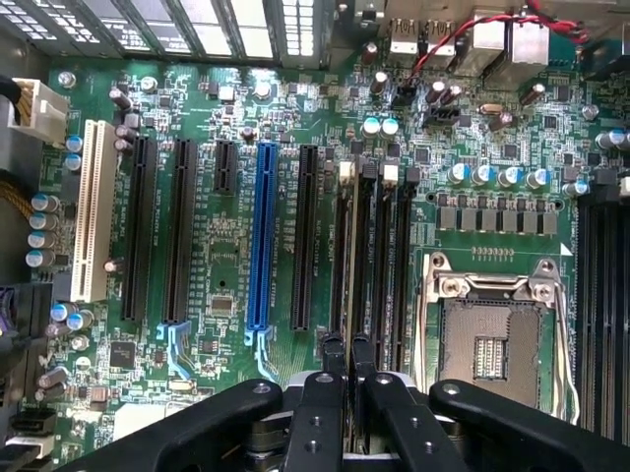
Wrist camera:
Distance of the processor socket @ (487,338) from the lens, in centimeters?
19.2
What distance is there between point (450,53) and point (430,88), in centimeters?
1.8
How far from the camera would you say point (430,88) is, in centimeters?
19.2
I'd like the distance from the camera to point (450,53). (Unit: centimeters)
18.4
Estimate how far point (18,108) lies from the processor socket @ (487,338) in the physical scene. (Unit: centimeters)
24.1
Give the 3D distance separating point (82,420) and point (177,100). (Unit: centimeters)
16.7
